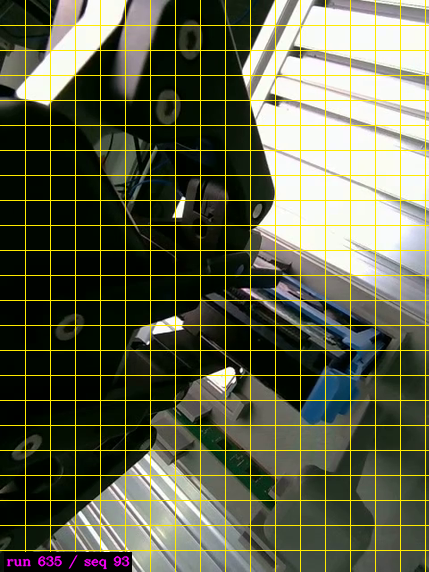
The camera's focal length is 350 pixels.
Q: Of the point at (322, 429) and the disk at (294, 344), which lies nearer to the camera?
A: The disk at (294, 344).
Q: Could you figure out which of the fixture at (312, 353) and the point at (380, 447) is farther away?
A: The point at (380, 447).
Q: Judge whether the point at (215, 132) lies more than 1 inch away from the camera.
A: Yes.
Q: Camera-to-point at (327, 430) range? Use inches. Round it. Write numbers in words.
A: Ten inches.
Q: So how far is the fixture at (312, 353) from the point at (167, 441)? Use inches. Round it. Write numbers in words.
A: Nine inches.
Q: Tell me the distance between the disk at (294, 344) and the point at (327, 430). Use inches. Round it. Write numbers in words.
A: Six inches.
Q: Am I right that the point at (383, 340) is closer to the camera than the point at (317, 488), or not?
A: No.
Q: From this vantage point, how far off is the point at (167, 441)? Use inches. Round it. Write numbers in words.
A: Eleven inches.
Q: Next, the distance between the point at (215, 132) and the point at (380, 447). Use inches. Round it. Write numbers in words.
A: Nine inches.
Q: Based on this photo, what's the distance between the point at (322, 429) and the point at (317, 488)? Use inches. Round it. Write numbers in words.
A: Five inches.
